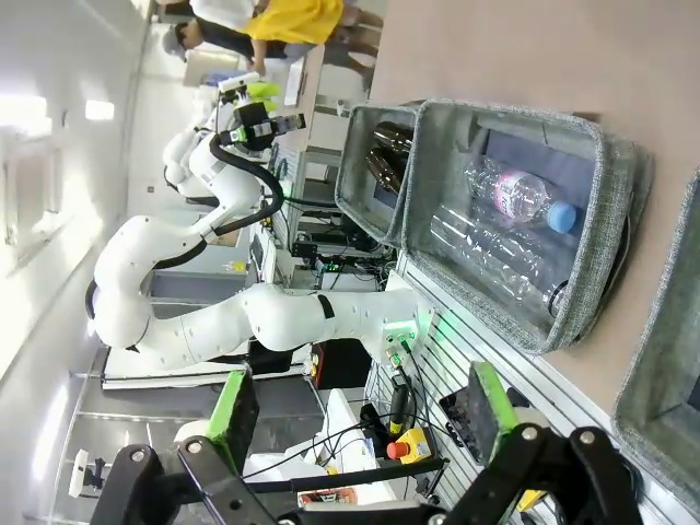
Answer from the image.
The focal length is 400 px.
**Tell me the depth offset from pixel (213, 341) to pixel (307, 266). Give it in meters. Answer in JSON.**
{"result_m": 1.46}

**Of pixel (49, 101) and pixel (618, 481), which sits deeper in the scene? Answer in JSON.**
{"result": "pixel (49, 101)"}

**Which one is more in the foreground, pixel (424, 202) or pixel (294, 34)? Answer in JSON.**
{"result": "pixel (424, 202)"}

